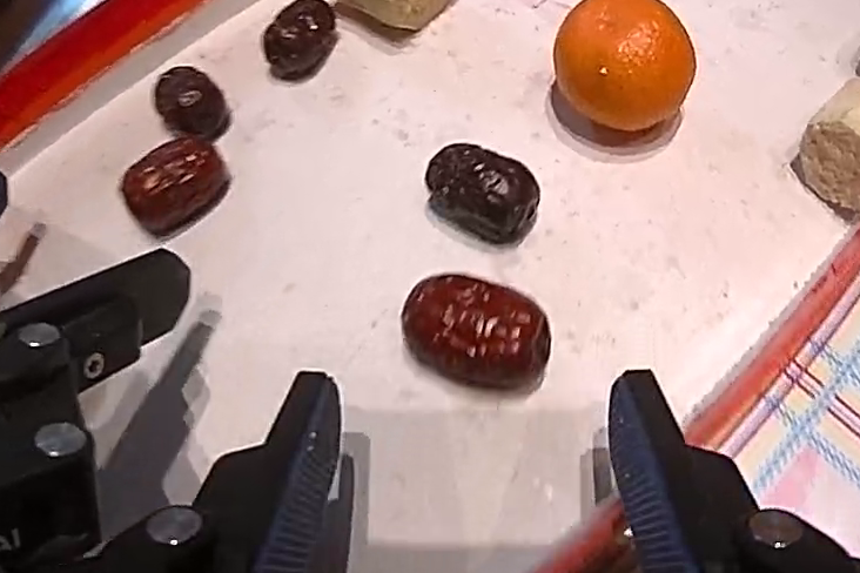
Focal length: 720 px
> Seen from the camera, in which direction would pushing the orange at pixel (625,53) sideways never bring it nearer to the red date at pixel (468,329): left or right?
Right.
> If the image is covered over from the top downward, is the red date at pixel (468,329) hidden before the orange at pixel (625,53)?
No.
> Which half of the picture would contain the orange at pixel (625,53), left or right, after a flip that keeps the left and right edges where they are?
Right.
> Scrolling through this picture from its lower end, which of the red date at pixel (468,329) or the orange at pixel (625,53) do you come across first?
The red date.
